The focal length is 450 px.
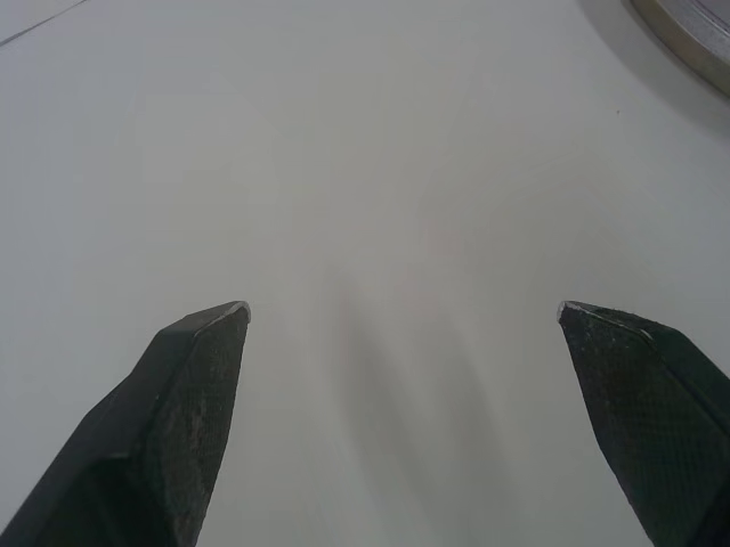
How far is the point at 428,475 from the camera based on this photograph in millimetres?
142

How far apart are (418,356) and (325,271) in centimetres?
4.7

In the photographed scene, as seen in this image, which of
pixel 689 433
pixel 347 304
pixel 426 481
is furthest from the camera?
pixel 347 304

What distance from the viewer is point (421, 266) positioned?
0.539 ft

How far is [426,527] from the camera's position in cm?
13.7

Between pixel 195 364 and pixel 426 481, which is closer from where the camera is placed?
pixel 195 364

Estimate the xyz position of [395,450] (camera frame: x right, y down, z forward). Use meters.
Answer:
(0.008, 0.059, 0.147)

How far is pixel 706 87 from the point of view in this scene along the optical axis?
0.517ft

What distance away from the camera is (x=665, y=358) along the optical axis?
0.218 ft

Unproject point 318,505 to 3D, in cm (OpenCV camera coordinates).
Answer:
(-1.7, 7.6, 14.5)

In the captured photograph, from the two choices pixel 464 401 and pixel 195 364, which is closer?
pixel 195 364

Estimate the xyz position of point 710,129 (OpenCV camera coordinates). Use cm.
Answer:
(11.5, -4.8, 15.2)

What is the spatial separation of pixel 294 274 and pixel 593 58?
0.14 metres

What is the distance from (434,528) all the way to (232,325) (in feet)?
0.31

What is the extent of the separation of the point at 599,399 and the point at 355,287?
0.318 feet

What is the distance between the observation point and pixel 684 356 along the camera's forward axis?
6.7cm

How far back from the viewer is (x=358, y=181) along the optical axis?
0.18m

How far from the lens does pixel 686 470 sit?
63 millimetres

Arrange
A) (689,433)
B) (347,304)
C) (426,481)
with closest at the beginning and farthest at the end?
1. (689,433)
2. (426,481)
3. (347,304)

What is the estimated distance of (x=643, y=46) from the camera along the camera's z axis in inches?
6.74

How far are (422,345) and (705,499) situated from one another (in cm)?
10.0

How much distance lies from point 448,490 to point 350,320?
0.06 m
